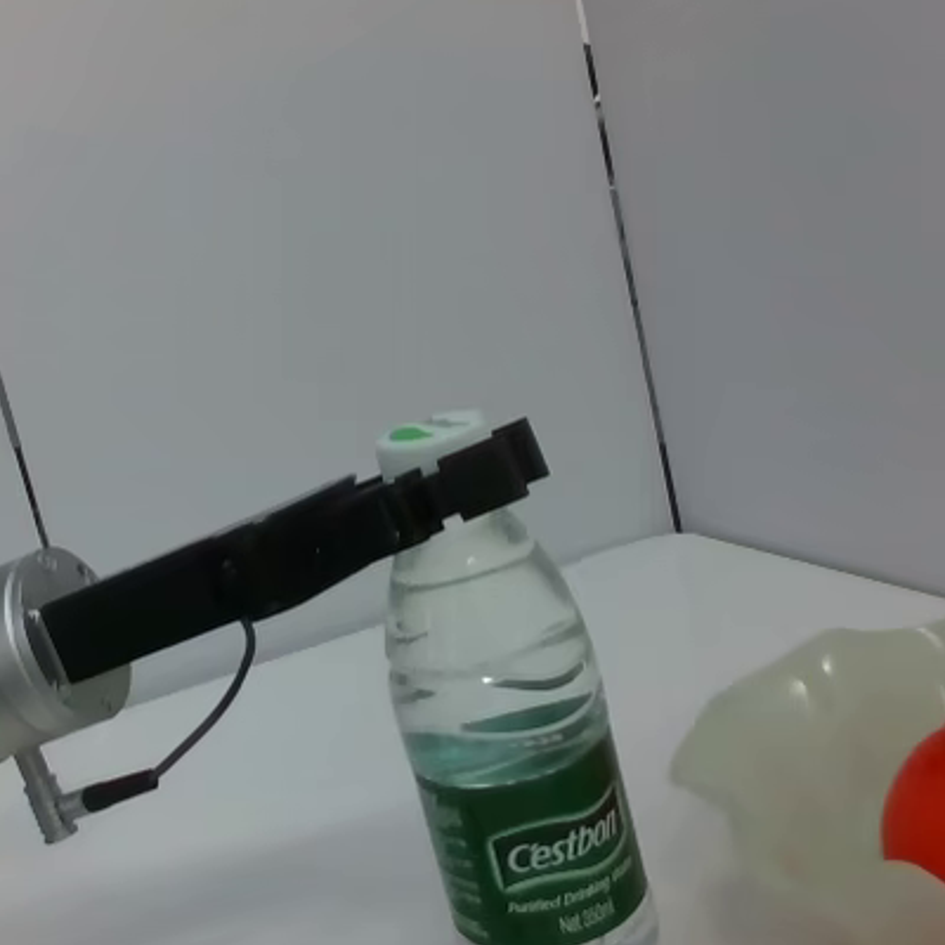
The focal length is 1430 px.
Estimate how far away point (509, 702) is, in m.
0.404
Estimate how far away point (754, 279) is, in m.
0.790
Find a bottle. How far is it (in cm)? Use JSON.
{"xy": [497, 695], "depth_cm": 40.4}
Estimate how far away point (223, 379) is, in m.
0.843
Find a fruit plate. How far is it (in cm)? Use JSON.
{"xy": [802, 745], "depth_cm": 52.1}
